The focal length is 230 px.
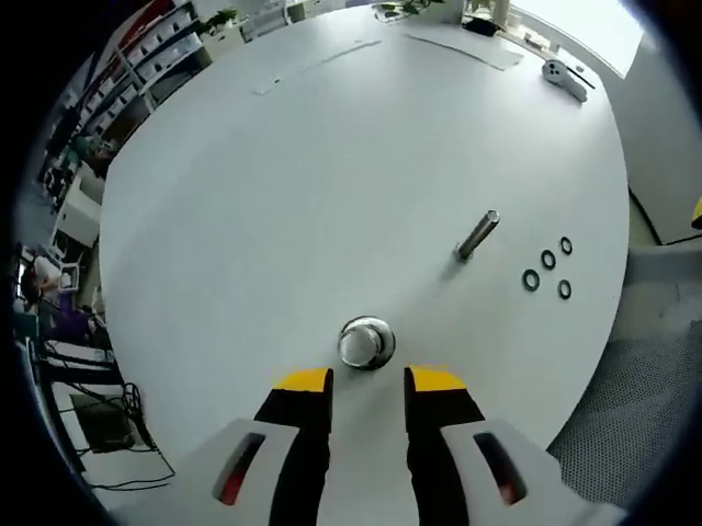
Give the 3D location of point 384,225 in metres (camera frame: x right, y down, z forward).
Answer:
(0.016, -0.032, 0.186)

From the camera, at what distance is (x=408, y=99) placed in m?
0.240

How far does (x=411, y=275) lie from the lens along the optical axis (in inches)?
6.79

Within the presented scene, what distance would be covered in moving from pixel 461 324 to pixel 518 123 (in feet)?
0.948

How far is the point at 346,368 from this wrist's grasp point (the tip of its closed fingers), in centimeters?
4.1

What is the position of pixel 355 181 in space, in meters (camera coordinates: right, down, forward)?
(-0.008, -0.076, 0.202)

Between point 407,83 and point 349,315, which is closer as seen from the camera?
point 349,315

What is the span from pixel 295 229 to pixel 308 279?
1.86 inches

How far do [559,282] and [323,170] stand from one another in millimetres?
253

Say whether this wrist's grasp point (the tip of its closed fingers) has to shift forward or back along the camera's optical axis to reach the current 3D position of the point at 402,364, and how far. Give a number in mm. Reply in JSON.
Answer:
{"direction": "forward", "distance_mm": 29}

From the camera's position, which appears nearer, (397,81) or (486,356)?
(486,356)

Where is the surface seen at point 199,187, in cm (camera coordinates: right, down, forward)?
(-20.7, -9.6, 22.3)

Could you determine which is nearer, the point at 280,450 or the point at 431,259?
the point at 280,450

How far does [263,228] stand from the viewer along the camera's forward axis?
0.195m

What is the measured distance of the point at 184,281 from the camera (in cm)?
18.6

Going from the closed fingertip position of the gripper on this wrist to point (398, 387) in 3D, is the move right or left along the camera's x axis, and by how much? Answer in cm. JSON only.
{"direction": "right", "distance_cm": 2.7}

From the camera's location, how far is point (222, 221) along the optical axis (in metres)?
0.202

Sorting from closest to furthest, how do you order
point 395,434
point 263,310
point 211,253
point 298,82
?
point 395,434 < point 263,310 < point 211,253 < point 298,82

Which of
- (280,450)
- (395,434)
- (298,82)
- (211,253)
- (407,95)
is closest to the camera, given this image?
(280,450)

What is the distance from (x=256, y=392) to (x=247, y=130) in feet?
1.016

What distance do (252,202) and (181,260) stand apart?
0.106 meters

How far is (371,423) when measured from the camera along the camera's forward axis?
0.141 m

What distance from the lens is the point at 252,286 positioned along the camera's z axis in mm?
179

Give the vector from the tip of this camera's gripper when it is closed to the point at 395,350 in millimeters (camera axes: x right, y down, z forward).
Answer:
(25, 10, 32)

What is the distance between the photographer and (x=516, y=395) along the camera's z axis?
0.136 metres

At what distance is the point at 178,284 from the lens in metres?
0.185

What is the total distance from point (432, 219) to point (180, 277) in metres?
0.257
